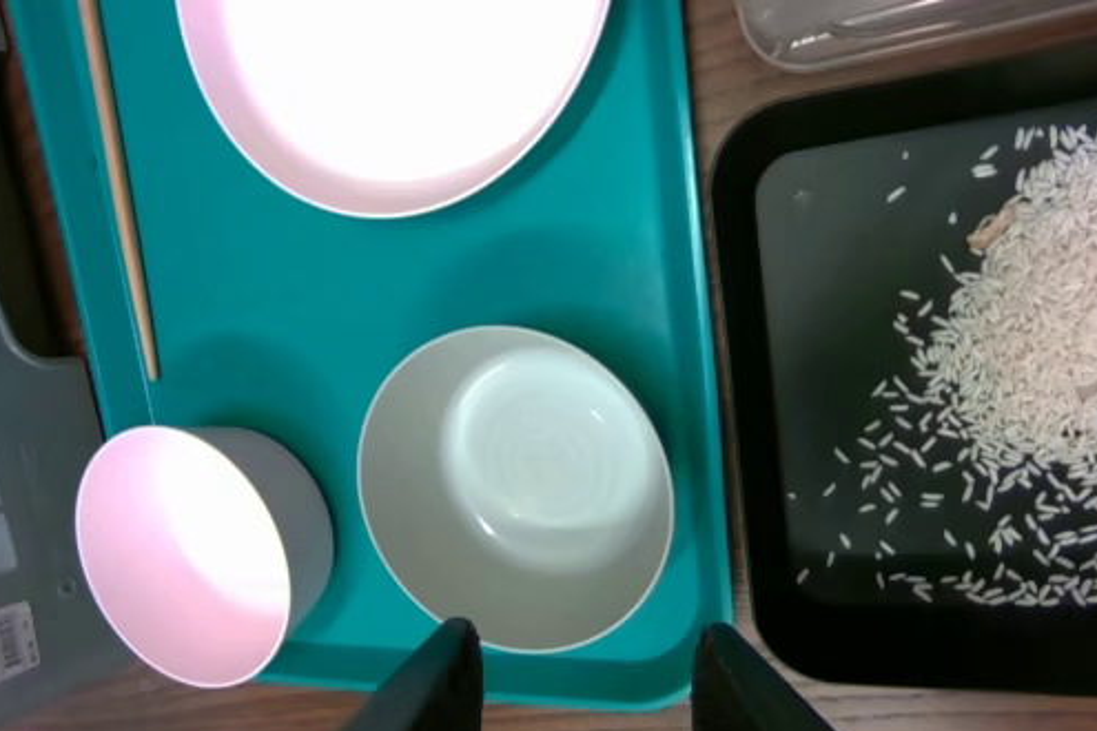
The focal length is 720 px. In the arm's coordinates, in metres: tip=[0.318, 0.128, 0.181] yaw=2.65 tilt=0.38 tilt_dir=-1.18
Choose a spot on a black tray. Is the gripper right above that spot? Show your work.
Black tray: at (814, 355)
Spot straight below the gripper: (729, 401)
Gap right in the image ≈ 0.029 m
Gap up in the image ≈ 0.018 m
Image right, in the arm's axes = (cos(yaw), sin(yaw)) = (cos(2.65), sin(2.65)) = (-0.882, 0.472)
Image up, in the arm's axes = (-sin(yaw), cos(yaw)) = (-0.472, -0.882)
Move = gap right × image right + gap up × image up = 0.029 × (-0.882, 0.472) + 0.018 × (-0.472, -0.882) = (-0.034, -0.002) m
Target = tip + move = (0.318, 0.128) + (-0.034, -0.002) = (0.284, 0.126) m
Length of the move = √((-0.034)² + (-0.002)²) = 0.034 m
Lined up (within 0.02 m)? 0.034 ≥ 0.02, so no
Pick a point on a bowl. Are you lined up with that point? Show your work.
Bowl: at (202, 512)
Spot straight below the gripper: (729, 401)
Gap right in the image ≈ -0.252 m
Gap up in the image ≈ -0.074 m
Image right, in the arm's axes = (cos(yaw), sin(yaw)) = (cos(2.65), sin(2.65)) = (-0.882, 0.472)
Image up, in the arm's axes = (-sin(yaw), cos(yaw)) = (-0.472, -0.882)
Move = gap right × image right + gap up × image up = -0.252 × (-0.882, 0.472) + (-0.074) × (-0.472, -0.882) = (0.257, -0.054) m
Target = tip + move = (0.318, 0.128) + (0.257, -0.054) = (0.575, 0.074) m
Length of the move = √(0.257² + (-0.054)²) = 0.263 m
Lined up (within 0.02 m)? 0.263 ≥ 0.02, so no
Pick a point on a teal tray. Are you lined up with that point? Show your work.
Teal tray: at (302, 295)
Spot straight below the gripper: (729, 401)
Gap right in the image ≈ -0.192 m
Gap up in the image ≈ 0.033 m
Image right, in the arm's axes = (cos(yaw), sin(yaw)) = (cos(2.65), sin(2.65)) = (-0.882, 0.472)
Image up, in the arm's axes = (-sin(yaw), cos(yaw)) = (-0.472, -0.882)
Move = gap right × image right + gap up × image up = -0.192 × (-0.882, 0.472) + 0.033 × (-0.472, -0.882) = (0.154, -0.120) m
Target = tip + move = (0.318, 0.128) + (0.154, -0.120) = (0.472, 0.008) m
Length of the move = √(0.154² + (-0.120)²) = 0.195 m
Lined up (within 0.02 m)? 0.195 ≥ 0.02, so no
